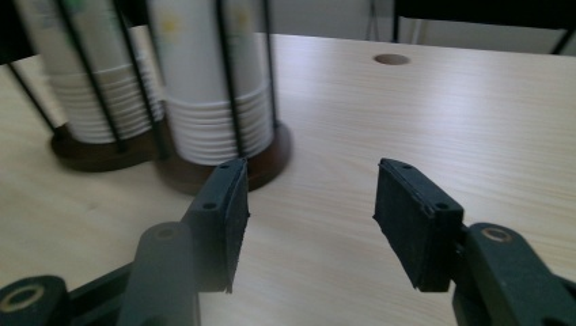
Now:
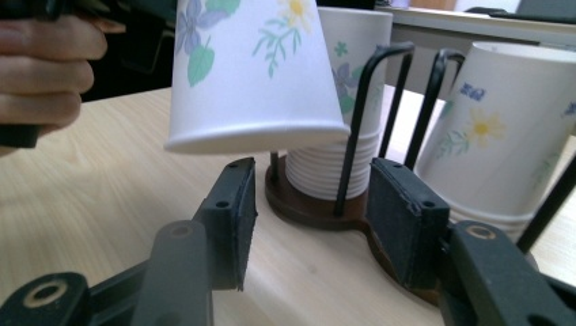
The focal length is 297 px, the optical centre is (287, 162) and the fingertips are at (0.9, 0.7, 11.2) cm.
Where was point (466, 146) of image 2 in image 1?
[168, 46]
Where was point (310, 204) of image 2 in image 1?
[95, 151]
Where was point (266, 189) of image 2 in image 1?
[49, 151]
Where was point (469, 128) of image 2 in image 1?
[160, 29]
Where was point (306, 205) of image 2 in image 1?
[92, 153]
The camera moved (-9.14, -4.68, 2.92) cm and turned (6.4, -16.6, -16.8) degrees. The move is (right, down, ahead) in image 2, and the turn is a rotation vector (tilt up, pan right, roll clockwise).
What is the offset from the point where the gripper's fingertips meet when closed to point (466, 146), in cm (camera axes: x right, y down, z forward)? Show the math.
Same point in image 1: (168, 46)
Lens distortion: small
Without the rotation = (168, 46) rotated by (-6.4, 16.6, 16.8) degrees = (291, 73)
Parallax in x = 291 - 466 = -175 px
Pixels from centre = 291 - 287 = 4 px
Depth = (focal length * move right - pixels from centre * move ahead) / parallax = (297 * (-9.14) - 4 * 2.92) / (-175) = (-2714.58 - 11.68) / (-175) = -2726.26 / (-175) = 15.6 cm
Right of the camera ≈ 9.6 cm
Down from the camera ≈ -0.9 cm
From the fingertips = (right, down, depth) - fingertips = (9.6, -0.9, 15.6) - (0.9, 0.7, 11.2) = (8.7, -1.6, 4.4) cm
Between the fingers? no
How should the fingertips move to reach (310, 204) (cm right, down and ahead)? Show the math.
Same point in image 1: (95, 151)
Lens distortion: small
Without the rotation = (95, 151) rotated by (-6.4, 16.6, 16.8) degrees = (205, 147)
Parallax in x = 205 - 310 = -105 px
Pixels from centre = 205 - 287 = -82 px
Depth = (focal length * move right - pixels from centre * move ahead) / parallax = (297 * (-9.14) - (-82) * 2.92) / (-105) = (-2714.58 - (-239.44)) / (-105) = -2475.14 / (-105) = 23.6 cm
Right of the camera = (x - centre x) * depth / focal length = (310 - 287) * 23.6 / 297 = 1.8 cm
Down from the camera = (y - centre y) * depth / focal length = (204 - 162) * 23.6 / 297 = 3.3 cm
From the fingertips = (right, down, depth) - fingertips = (1.8, 3.3, 23.6) - (0.9, 0.7, 11.2) = (0.9, 2.6, 12.4) cm
Between the fingers? no
